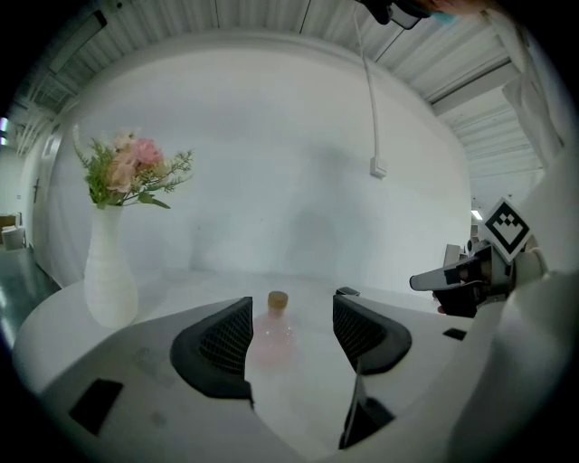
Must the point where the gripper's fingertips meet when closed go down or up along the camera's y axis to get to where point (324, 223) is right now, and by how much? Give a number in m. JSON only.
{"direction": "up", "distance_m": 0.084}

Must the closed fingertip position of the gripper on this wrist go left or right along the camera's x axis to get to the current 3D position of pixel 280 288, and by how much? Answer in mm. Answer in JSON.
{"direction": "left", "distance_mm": 45}

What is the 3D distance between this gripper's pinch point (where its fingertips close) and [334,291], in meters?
0.410

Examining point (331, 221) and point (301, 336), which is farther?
point (331, 221)

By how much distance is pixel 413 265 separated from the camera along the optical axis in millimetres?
691

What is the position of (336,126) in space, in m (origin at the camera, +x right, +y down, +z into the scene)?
(0.215, -0.509, 0.547)

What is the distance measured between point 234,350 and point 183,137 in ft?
2.421

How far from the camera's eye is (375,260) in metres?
0.623

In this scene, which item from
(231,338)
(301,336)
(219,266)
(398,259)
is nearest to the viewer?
(231,338)

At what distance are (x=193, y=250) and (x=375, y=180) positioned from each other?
2.906 feet

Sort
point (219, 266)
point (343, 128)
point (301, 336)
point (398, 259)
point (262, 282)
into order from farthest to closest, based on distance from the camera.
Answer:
point (398, 259) > point (343, 128) > point (219, 266) > point (262, 282) > point (301, 336)

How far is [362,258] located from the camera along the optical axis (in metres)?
0.606

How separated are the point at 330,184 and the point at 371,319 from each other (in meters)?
0.567

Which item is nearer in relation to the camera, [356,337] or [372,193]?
[356,337]

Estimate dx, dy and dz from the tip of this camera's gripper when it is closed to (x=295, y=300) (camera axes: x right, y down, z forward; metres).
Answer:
(0.003, 0.145, 0.253)

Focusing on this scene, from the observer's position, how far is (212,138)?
17.90 inches

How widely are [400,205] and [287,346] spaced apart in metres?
0.833

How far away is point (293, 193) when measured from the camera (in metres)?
0.532

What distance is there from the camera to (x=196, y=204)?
46.3 cm

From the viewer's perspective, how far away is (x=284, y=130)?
1.664 ft

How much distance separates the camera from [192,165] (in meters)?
0.448

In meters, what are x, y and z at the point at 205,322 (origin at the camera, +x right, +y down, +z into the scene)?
(-0.050, 0.053, 0.063)

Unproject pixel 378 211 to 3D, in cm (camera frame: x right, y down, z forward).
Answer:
(43.4, -10.0, 61.1)

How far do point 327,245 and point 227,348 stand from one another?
1.769 feet

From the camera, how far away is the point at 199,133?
1.446ft

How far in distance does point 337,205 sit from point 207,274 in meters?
0.575

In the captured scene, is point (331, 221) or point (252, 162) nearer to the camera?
point (252, 162)
